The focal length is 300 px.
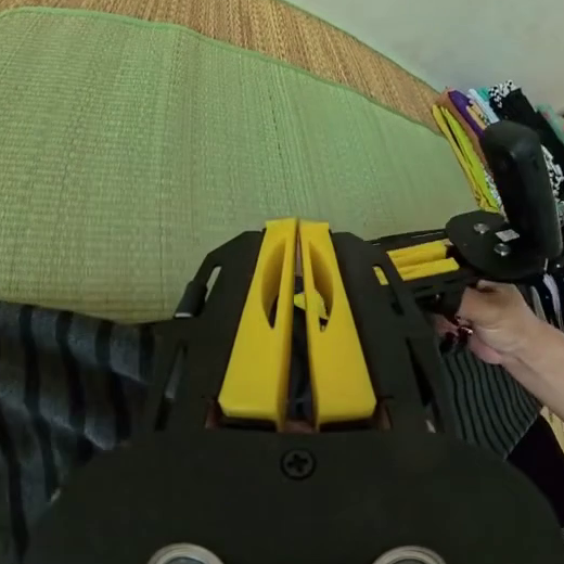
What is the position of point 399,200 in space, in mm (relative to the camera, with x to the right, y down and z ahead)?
(209, -141, 498)

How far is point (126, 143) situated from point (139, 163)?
2.7 cm

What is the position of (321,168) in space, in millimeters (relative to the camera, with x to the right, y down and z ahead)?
(56, -160, 409)

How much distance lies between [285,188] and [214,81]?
7.16 inches

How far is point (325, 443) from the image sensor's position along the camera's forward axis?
56 mm

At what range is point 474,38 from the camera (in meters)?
0.640

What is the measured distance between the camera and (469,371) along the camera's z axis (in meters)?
0.408

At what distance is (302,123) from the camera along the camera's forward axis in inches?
16.28

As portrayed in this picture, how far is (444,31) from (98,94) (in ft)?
3.134

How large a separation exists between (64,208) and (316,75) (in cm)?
48.1

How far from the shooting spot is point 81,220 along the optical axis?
231 millimetres

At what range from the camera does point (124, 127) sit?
0.268 metres

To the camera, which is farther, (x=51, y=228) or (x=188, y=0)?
(x=188, y=0)

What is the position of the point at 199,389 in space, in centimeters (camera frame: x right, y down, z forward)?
(-2.0, 2.6, 7.0)

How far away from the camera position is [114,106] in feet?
0.872

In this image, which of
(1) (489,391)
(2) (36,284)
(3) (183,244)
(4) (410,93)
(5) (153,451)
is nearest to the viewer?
(5) (153,451)

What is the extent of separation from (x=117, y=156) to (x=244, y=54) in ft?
0.946

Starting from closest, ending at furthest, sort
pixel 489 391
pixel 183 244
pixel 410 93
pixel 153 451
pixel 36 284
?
pixel 153 451 < pixel 36 284 < pixel 183 244 < pixel 489 391 < pixel 410 93

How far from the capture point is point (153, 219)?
0.268 m

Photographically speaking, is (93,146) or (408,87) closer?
(93,146)

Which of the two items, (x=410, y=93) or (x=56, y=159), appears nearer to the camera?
(x=56, y=159)

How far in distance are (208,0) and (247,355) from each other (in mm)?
616

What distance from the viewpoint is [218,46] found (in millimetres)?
367
